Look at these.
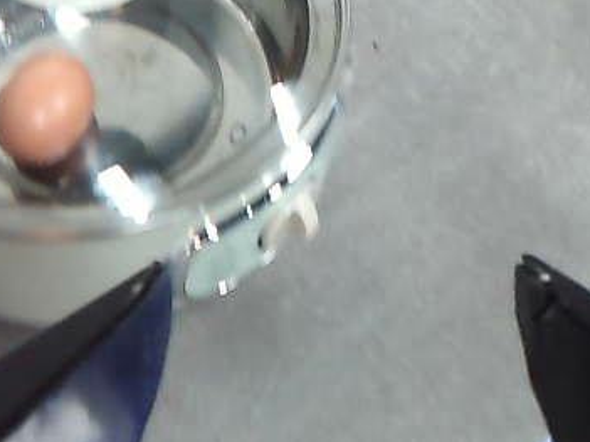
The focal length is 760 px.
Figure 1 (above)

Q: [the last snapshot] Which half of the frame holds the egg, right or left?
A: left
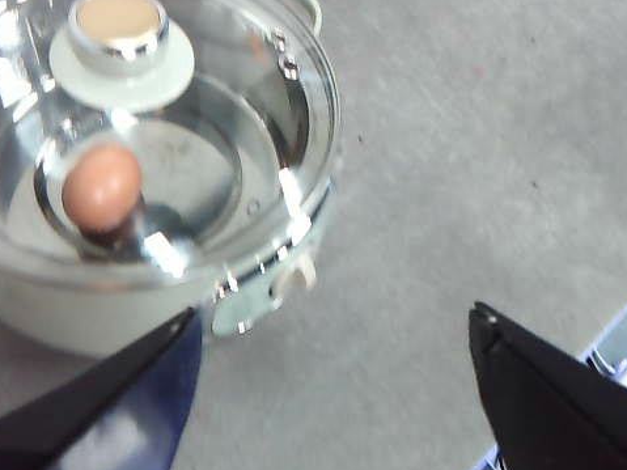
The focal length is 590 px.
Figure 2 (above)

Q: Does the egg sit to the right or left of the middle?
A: left
